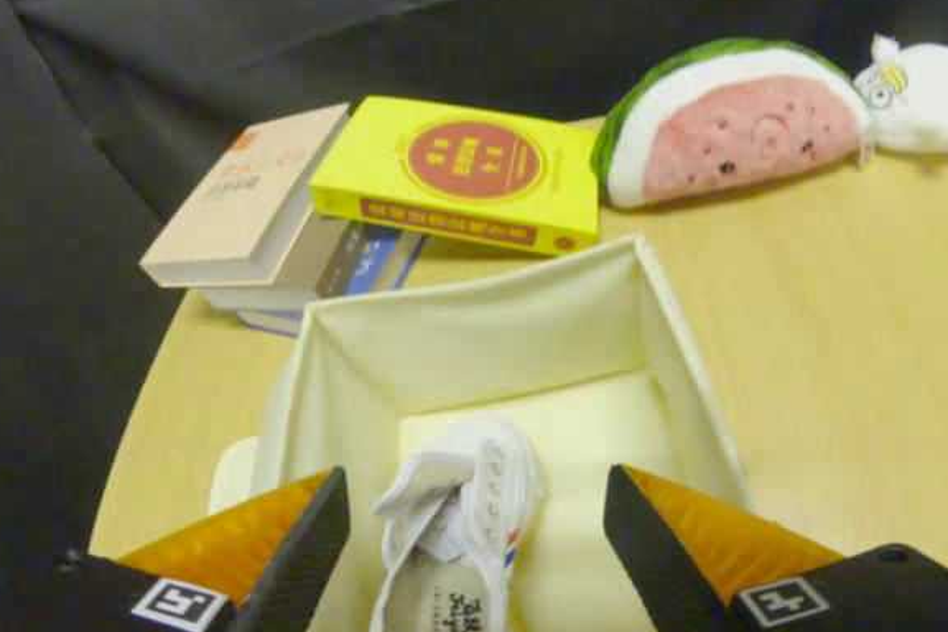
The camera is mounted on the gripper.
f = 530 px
How long is the yellow book in reality (millimeters)? Leave out the unit.

251

Quick one: depth of the box near <550, 343> (millimeters)? Leave out the unit.

303

Say the depth of the small white plush near <924, 109>. Answer in millimeters. Leave out the unit.

394

